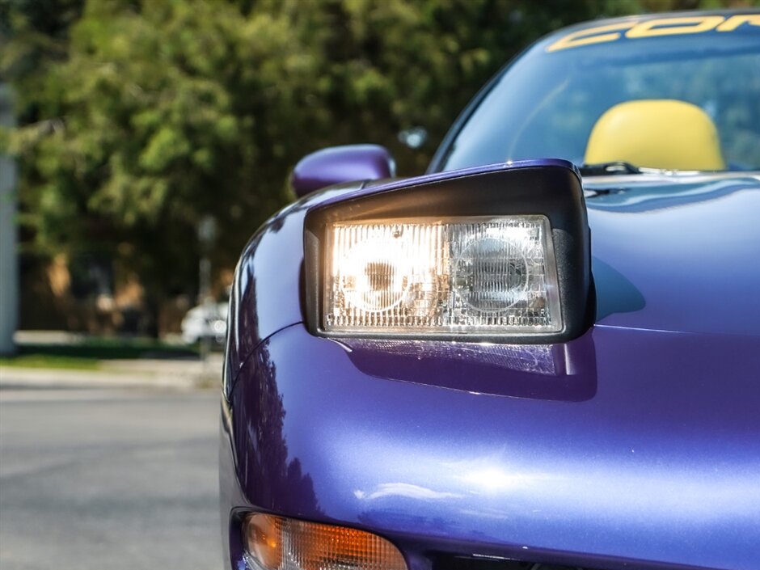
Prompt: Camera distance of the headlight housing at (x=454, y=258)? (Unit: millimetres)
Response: Roughly 1887 millimetres.

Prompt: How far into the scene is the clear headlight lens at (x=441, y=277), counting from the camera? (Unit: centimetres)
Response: Looks like 188.4 centimetres.

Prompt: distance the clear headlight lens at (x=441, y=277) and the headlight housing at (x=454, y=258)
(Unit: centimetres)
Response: I get 2.4 centimetres.

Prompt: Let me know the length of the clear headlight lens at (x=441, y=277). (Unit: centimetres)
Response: That's around 23.3 centimetres.

